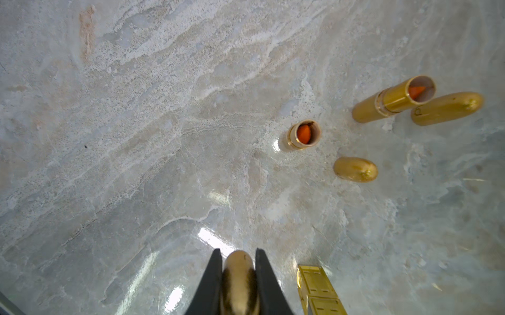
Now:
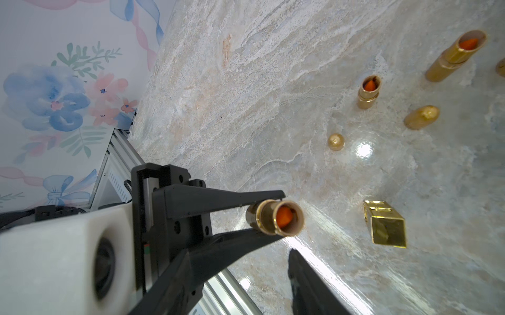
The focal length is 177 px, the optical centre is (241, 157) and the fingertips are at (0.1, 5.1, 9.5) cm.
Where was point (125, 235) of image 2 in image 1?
out of view
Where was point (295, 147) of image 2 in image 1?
[208, 199]
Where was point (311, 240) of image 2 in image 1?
out of view
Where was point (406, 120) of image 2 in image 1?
[336, 166]
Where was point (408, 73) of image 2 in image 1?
[335, 108]
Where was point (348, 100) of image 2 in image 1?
[273, 136]
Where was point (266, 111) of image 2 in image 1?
[162, 142]
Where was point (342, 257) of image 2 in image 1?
out of view
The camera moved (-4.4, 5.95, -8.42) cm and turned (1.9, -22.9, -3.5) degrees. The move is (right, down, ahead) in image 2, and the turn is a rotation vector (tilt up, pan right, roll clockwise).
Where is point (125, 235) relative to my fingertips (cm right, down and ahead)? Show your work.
In image 1: out of view, so can't triangulate
Depth ≈ 10.6 cm
Right of the camera ≈ -6.9 cm
Down from the camera ≈ 4.4 cm
Offset = (right, down, depth) − fingertips = (-6.9, 4.4, 10.6) − (0.1, 5.1, 9.5) = (-7.0, -0.7, 1.1) cm
Between the fingers? no
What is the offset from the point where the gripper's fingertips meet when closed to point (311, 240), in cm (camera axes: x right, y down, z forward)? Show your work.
In image 1: out of view, so can't triangulate
Depth ≈ 24.7 cm
Right of the camera ≈ 9.8 cm
Down from the camera ≈ 10.8 cm
Offset = (right, down, depth) − fingertips = (9.8, 10.8, 24.7) − (0.1, 5.1, 9.5) = (9.7, 5.7, 15.2) cm
Between the fingers? no
